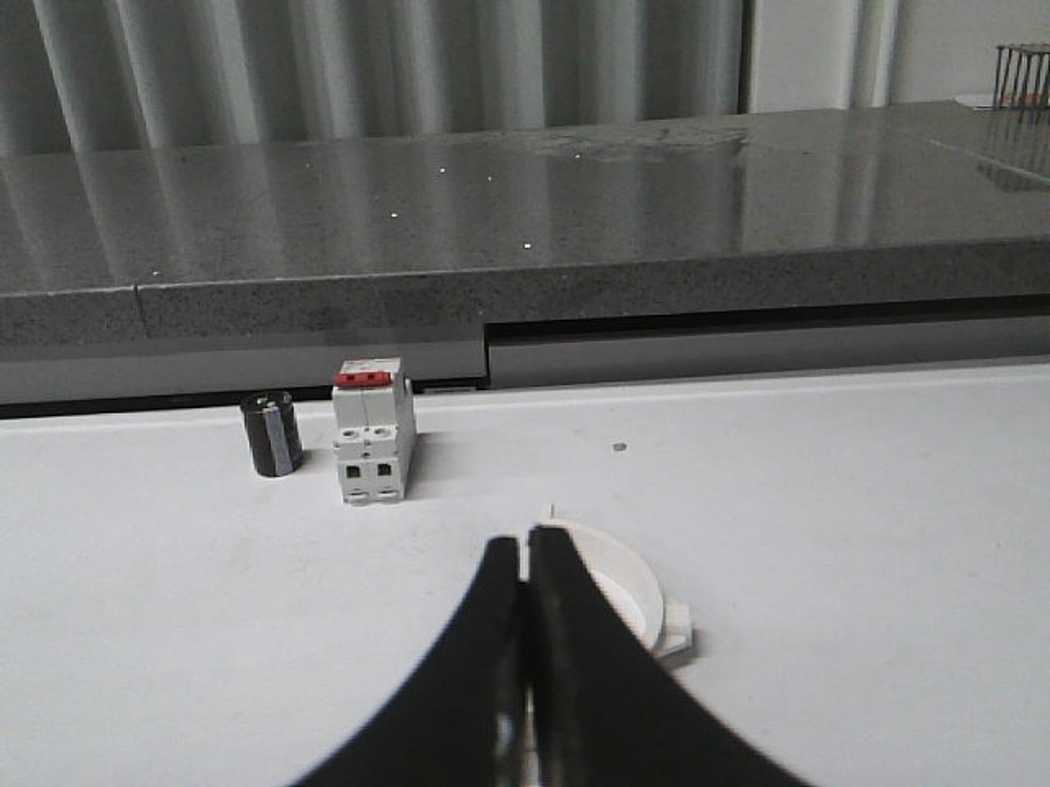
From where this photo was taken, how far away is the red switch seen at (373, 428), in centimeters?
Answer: 45.5 centimeters
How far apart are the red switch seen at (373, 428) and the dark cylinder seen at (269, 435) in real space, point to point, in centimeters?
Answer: 6.9 centimeters
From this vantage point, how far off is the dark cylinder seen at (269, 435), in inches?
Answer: 18.8 inches
